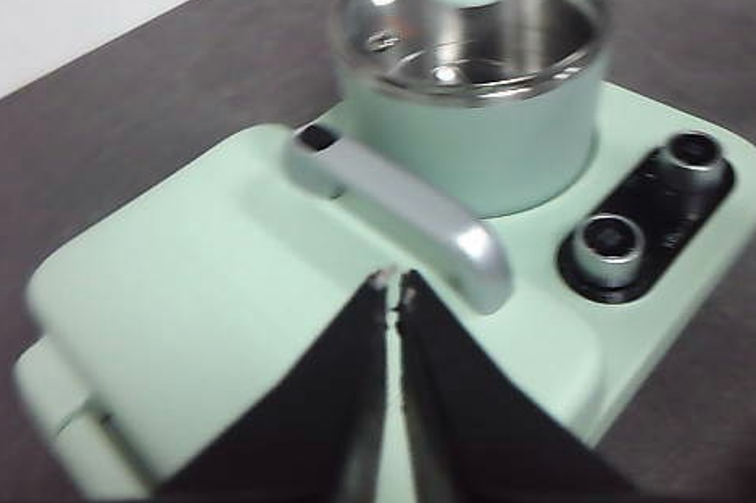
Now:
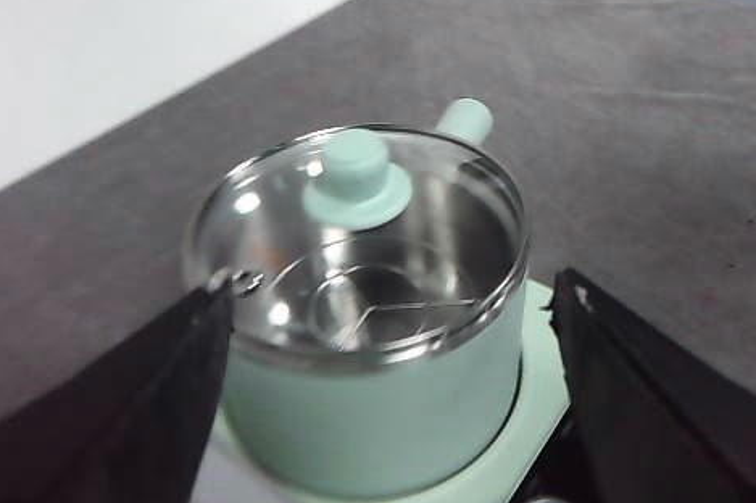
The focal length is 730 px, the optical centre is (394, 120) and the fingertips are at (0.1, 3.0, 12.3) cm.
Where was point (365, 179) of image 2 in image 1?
out of view
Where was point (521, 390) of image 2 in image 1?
[596, 155]
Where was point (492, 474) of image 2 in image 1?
[569, 206]
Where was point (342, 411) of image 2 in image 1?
[454, 138]
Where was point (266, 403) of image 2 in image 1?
[397, 133]
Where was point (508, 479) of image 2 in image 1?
[582, 209]
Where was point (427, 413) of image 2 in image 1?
[518, 147]
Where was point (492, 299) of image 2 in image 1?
[572, 60]
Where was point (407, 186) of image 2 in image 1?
out of view
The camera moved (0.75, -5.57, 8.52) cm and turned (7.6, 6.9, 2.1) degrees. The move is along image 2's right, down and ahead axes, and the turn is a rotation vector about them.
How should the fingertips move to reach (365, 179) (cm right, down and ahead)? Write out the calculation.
In image 1: out of view, so can't triangulate
Depth ≈ 31.5 cm
Right of the camera = (x - centre x) × depth / focal length = (365 - 394) × 31.5 / 730 = -1.3 cm
Down from the camera = (y - centre y) × depth / focal length = (179 - 120) × 31.5 / 730 = 2.5 cm
From the fingertips = (right, down, depth) - fingertips = (-1.3, 2.5, 31.5) - (0.1, 3.0, 12.3) = (-1.4, -0.5, 19.2) cm
Between the fingers? no
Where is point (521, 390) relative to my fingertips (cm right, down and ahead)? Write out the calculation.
In image 1: (596, 155)
Lens distortion: small
Without the rotation = (596, 155) rotated by (-7.6, -6.9, -2.1) degrees = (509, 245)
Parallax in y = 245 - 390 = -145 px
Pixels from centre = 245 - 120 = 125 px
Depth = (focal length × move down - pixels from centre × move ahead) / parallax = (730 × (-5.57) - 125 × 8.52) / (-145) = (-4066.1 - 1065) / (-145) = -5131.1 / (-145) = 35.4 cm
Right of the camera = (x - centre x) × depth / focal length = (521 - 394) × 35.4 / 730 = 6.2 cm
Down from the camera = (y - centre y) × depth / focal length = (390 - 120) × 35.4 / 730 = 13.1 cm
From the fingertips = (right, down, depth) - fingertips = (6.2, 13.1, 35.4) - (0.1, 3.0, 12.3) = (6.1, 10.1, 23.1) cm
Between the fingers? no
